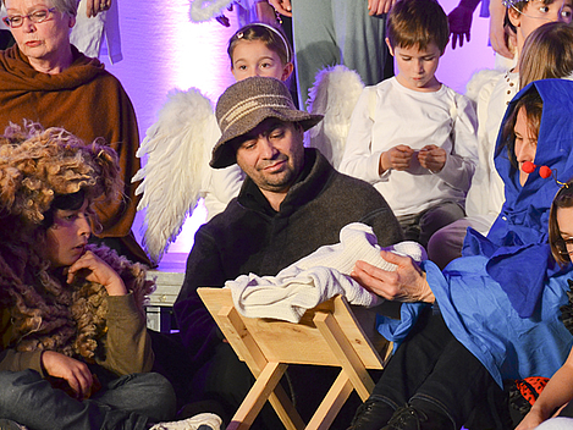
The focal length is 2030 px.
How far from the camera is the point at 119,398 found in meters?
5.57

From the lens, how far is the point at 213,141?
8050mm

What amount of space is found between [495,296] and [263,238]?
1361 millimetres

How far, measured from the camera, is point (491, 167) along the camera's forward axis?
680 centimetres

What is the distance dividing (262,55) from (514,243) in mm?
2668

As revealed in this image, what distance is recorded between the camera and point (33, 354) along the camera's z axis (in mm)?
5409

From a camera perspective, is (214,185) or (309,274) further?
(214,185)

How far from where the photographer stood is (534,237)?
5239 millimetres

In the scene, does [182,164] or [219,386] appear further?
[182,164]

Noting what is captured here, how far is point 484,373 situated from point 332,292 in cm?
44

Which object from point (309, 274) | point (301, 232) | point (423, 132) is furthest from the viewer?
point (423, 132)

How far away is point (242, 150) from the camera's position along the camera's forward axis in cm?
627

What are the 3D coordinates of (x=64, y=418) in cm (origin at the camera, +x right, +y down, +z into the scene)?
(-58, 53, 530)

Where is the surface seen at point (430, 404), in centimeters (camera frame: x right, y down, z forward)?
(36, 47, 500)

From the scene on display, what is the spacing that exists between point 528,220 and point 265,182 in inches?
45.7

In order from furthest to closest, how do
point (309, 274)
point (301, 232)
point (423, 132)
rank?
1. point (423, 132)
2. point (301, 232)
3. point (309, 274)

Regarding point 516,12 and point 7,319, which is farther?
point 516,12

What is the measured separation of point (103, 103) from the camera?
775 cm

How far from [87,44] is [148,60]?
9.57 ft

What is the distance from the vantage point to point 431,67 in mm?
7605

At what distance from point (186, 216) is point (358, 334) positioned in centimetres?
319

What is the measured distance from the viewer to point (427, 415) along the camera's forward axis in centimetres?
497

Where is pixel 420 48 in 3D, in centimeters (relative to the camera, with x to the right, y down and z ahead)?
(49, -61, 745)
